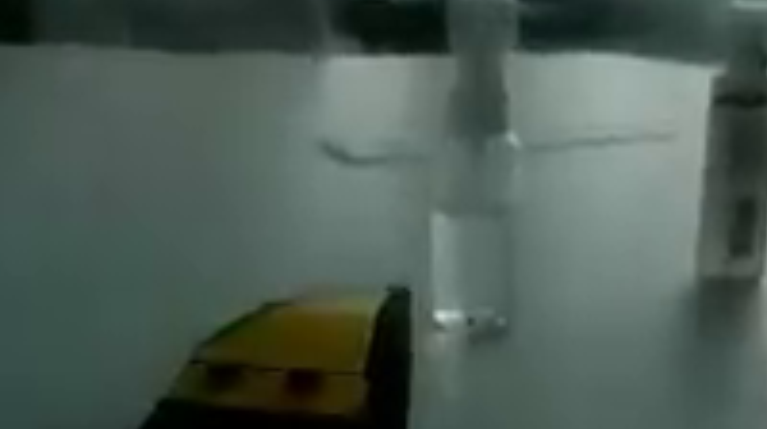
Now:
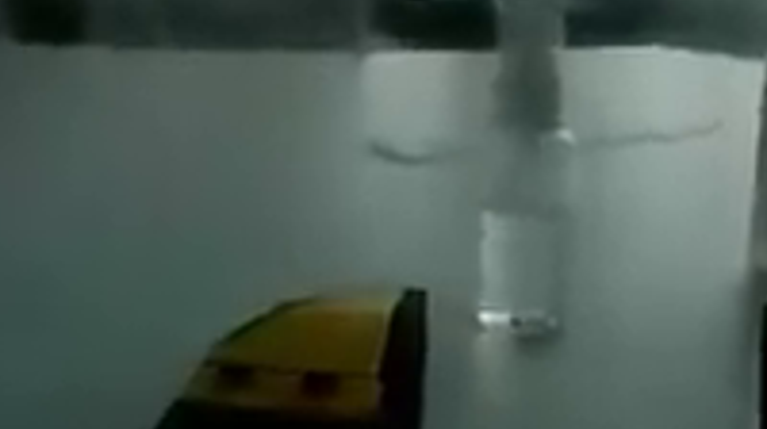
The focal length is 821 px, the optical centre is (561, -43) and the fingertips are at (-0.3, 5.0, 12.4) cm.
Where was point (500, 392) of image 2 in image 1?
[454, 389]
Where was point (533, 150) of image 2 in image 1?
[481, 153]
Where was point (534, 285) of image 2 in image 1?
[485, 285]
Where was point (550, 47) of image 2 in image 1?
[501, 54]
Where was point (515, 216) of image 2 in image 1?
[467, 218]
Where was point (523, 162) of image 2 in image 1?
[471, 165]
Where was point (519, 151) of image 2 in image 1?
[469, 154]
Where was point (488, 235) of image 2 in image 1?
[440, 236]
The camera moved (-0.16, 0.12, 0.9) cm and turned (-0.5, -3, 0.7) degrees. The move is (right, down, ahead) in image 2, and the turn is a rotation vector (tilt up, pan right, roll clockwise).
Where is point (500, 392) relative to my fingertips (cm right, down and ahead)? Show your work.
In image 1: (454, 389)
Lens distortion: too large to triangulate
Depth ≈ 22.0 cm
Right of the camera ≈ -1.8 cm
Down from the camera ≈ 13.0 cm
From the fingertips = (right, down, depth) − fingertips = (-1.8, 13.0, 22.0) − (-0.3, 5.0, 12.4) = (-1.5, 8.0, 9.6) cm
Would closing now pinch that exact spot? no
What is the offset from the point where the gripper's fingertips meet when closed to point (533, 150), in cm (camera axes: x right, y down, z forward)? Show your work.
In image 1: (481, 153)
Lens distortion: small
Corrected for the turn = (481, 153) rotated by (0.5, 3, -0.7) degrees = (527, 145)
Parallax in x = 527 − 533 = -6 px, too small to triangulate
Depth ≈ 27.2 cm
Right of the camera = (x − centre x) × depth / focal length = (533 − 561) × 27.2 / 821 = -0.9 cm
Down from the camera = (y − centre y) × depth / focal length = (150 − (-43)) × 27.2 / 821 = 6.4 cm
From the fingertips = (right, down, depth) − fingertips = (-0.9, 6.4, 27.2) − (-0.3, 5.0, 12.4) = (-0.6, 1.4, 14.8) cm
Would closing now pinch that exact spot? no
